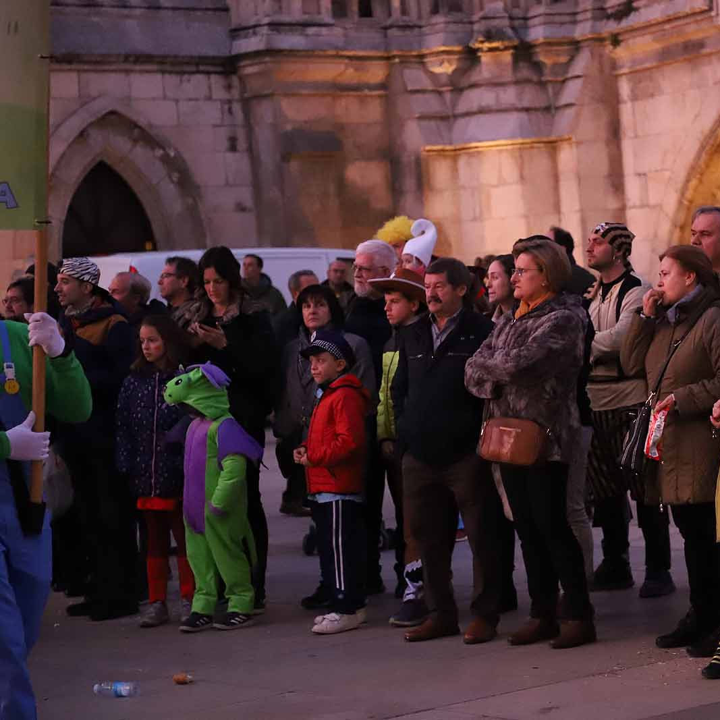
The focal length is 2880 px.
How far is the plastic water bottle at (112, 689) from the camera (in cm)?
1185.8
